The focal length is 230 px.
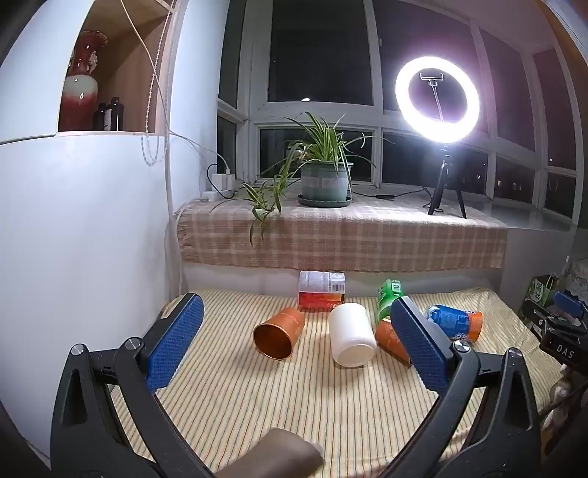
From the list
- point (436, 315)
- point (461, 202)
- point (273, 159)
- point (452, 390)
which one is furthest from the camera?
point (273, 159)

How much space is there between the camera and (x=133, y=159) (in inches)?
13.81

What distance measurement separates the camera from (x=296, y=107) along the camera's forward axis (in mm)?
1052

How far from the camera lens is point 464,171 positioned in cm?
110.6

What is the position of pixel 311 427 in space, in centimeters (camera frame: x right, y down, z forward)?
(2.1, 24.5, 20.8)

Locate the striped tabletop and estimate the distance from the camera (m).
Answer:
(294, 405), 0.244 m

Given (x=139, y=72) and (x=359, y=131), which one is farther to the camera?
(x=359, y=131)

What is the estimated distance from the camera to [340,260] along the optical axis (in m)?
0.501

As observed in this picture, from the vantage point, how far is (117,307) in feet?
1.026

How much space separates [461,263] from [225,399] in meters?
0.609

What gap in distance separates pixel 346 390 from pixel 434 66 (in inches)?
30.72

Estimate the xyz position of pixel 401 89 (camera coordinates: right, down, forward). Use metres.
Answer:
(0.293, -0.394, 0.481)

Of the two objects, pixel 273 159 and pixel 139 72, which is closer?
pixel 139 72

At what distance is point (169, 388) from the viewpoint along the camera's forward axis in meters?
0.239

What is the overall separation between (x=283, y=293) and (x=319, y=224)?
193 millimetres

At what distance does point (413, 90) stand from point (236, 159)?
89.8cm

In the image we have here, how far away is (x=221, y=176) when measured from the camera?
26.03 inches

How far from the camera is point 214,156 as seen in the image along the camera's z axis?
28.27 inches
